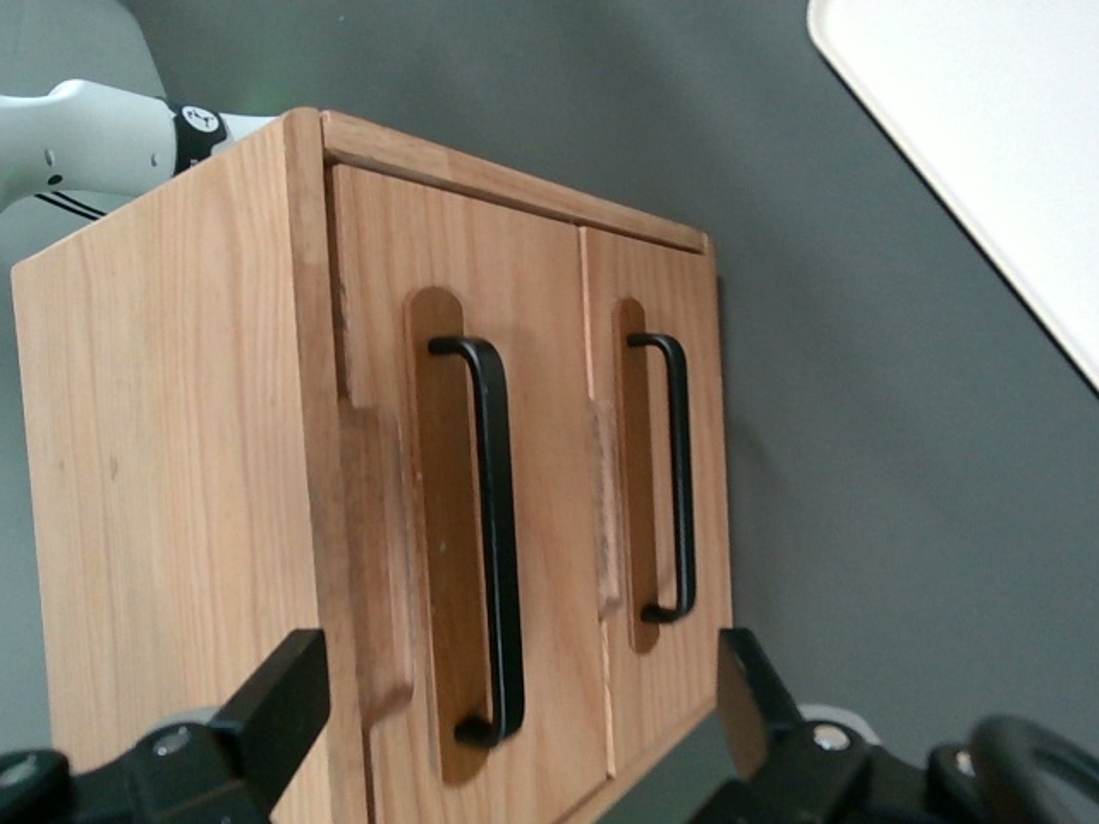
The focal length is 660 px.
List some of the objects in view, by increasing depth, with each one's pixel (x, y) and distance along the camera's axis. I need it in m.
- wooden cabinet: [455, 418], 0.276 m
- white panel: [995, 103], 0.376 m

